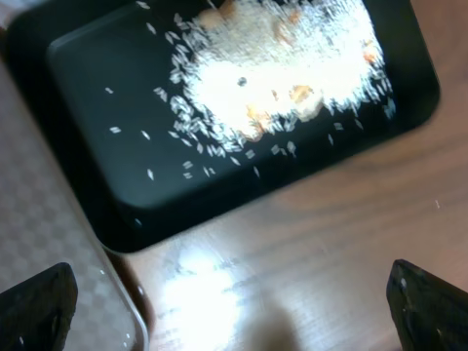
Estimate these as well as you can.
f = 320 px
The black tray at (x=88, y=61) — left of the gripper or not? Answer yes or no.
yes
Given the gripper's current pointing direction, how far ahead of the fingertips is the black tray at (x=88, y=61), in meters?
0.197
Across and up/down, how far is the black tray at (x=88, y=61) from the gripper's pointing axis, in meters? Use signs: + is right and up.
-0.112, 0.048
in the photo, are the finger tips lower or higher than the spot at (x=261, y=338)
higher
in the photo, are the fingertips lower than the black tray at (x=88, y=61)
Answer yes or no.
yes
